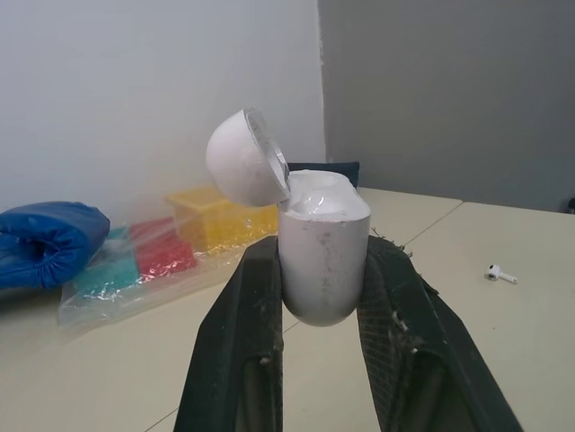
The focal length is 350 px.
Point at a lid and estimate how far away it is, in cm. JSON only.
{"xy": [246, 164], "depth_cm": 6.9}
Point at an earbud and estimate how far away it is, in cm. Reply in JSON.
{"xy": [494, 274], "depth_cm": 39.5}
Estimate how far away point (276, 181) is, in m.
0.071
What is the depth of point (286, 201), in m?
0.077
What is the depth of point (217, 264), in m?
0.458
